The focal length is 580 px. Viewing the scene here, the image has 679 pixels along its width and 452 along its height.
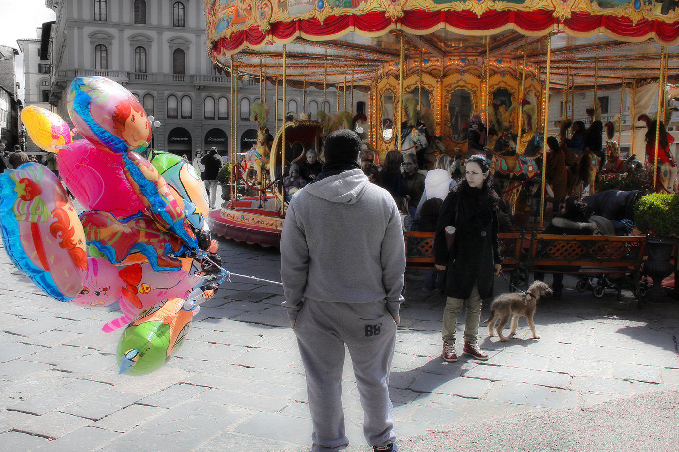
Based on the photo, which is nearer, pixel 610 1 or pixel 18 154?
pixel 610 1

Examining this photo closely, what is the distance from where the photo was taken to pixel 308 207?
2.73 metres

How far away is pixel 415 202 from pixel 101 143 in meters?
6.62

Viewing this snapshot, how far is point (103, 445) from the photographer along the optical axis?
3.12 m

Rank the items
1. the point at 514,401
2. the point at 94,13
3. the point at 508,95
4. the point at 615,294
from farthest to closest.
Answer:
the point at 94,13 → the point at 508,95 → the point at 615,294 → the point at 514,401

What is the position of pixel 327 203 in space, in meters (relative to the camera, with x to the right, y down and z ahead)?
(-0.06, -0.11, 2.71)

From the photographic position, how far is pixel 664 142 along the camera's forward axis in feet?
31.9

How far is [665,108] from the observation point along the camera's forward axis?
10.7 metres

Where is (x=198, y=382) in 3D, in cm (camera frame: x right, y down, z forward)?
(-99, 110, 405)

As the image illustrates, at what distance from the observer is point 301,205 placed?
2.75 meters

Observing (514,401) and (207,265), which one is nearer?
(207,265)

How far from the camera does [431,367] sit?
14.6ft

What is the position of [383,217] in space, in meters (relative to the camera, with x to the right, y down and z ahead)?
(0.21, -0.04, 2.77)

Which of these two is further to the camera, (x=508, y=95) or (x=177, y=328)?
(x=508, y=95)

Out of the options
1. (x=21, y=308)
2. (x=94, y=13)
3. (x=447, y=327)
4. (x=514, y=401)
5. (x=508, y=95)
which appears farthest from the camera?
(x=94, y=13)

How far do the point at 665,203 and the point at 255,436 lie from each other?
5847 mm

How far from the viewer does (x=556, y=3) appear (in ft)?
23.8

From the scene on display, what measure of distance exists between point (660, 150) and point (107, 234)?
31.9 feet

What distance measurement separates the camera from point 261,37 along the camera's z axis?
339 inches

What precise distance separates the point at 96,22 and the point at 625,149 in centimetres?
3619

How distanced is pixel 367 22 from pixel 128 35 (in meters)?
39.8

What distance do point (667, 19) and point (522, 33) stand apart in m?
1.88

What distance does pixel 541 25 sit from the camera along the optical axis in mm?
7440
